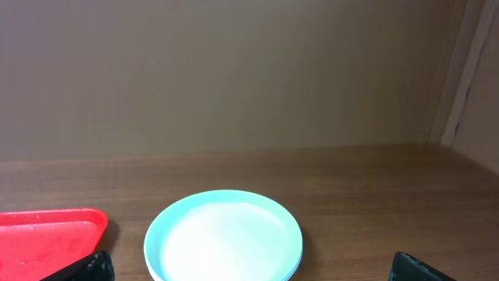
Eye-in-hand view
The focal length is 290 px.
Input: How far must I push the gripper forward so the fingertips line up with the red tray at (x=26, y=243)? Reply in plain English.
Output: The fingertips would come level with the red tray at (x=26, y=243) after a forward move of 0.212 m.
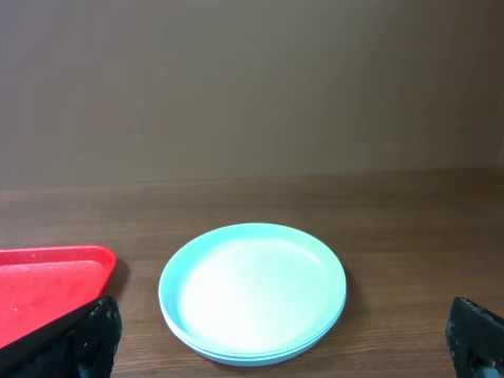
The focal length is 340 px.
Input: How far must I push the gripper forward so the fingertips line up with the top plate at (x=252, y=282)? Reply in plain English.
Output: The fingertips would come level with the top plate at (x=252, y=282) after a forward move of 0.212 m.
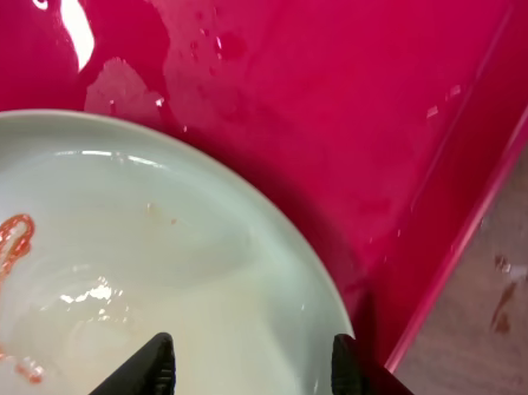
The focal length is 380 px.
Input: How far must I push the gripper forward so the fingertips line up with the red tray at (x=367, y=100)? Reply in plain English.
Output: The fingertips would come level with the red tray at (x=367, y=100) after a forward move of 0.047 m.
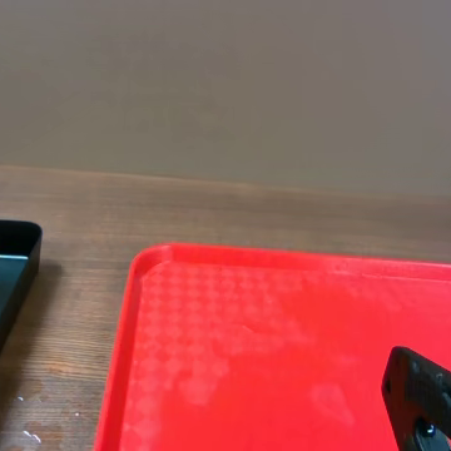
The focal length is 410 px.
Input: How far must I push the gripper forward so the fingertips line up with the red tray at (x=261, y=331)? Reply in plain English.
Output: The fingertips would come level with the red tray at (x=261, y=331) after a forward move of 0.202 m.
